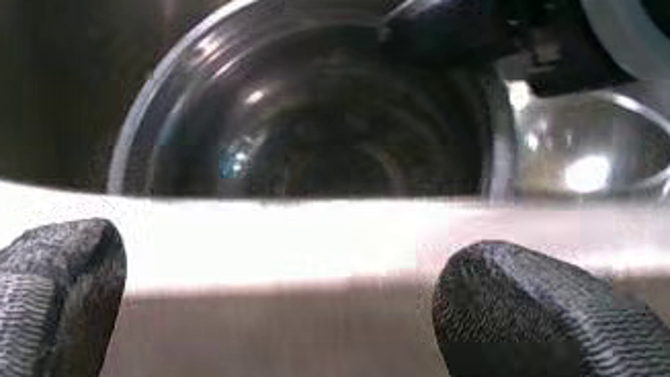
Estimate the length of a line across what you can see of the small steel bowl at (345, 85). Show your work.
Actual span ~ 12.3 cm
Edges: (146, 85), (503, 85)
Apparent span = 503 - 146 = 357 px
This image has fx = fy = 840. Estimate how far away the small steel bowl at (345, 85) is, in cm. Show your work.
Distance = focal length * actual span / apparent span = 840 * 12.3 / 357 = 28.9 cm
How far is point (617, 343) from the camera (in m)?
0.072
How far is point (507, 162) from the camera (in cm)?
25.8
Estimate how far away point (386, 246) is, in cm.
14.5
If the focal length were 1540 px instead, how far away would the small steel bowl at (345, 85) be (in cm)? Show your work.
Distance = focal length * actual span / apparent span = 1540 * 12.3 / 357 = 53.1 cm
